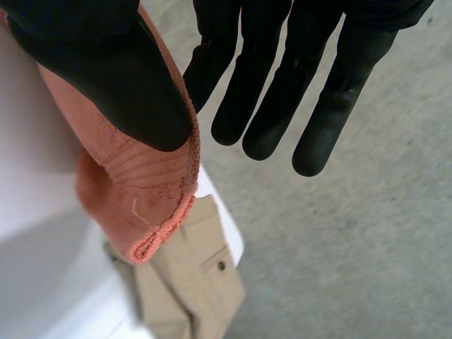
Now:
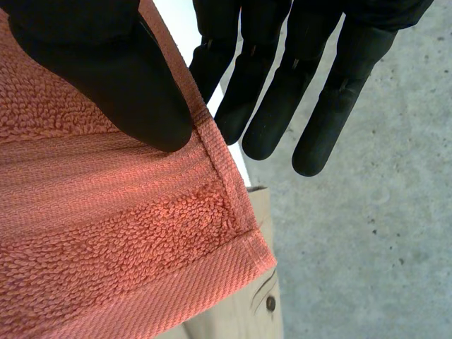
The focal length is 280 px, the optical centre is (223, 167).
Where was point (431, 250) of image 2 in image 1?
[357, 217]
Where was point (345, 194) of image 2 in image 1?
[287, 189]
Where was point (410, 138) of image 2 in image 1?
hidden
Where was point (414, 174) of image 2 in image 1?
[328, 165]
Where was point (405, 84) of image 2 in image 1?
[304, 105]
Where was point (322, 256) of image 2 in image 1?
[284, 239]
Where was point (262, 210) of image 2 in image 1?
[207, 209]
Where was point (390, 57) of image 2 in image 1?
hidden
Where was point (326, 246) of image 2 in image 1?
[285, 232]
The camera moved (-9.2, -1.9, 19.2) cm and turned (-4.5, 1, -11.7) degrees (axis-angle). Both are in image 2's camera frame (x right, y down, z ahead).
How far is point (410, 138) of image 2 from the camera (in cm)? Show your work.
Match in image 1: hidden, so can't triangulate
Depth: about 47.6 cm
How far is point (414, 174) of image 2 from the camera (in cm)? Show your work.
Match in image 1: (328, 165)
Lens distortion: small
With the camera's turn undone = (328, 165) rotated by (4.5, -1, 11.7) degrees = (323, 164)
Shift in x = 323 - 414 = -91 px
Pixels from centre = 323 - 223 = 100 px
Depth = (focal length * move right - pixels from centre * move ahead) / shift = (280 * (-9.2) - 100 * 19.2) / (-91) = (-2576 - 1920) / (-91) = -4496 / (-91) = 49.4 cm
